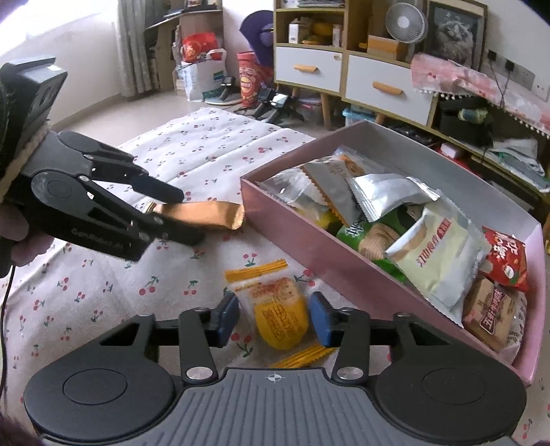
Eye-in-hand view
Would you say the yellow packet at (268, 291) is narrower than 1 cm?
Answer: No
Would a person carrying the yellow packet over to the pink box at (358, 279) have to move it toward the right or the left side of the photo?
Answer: Right
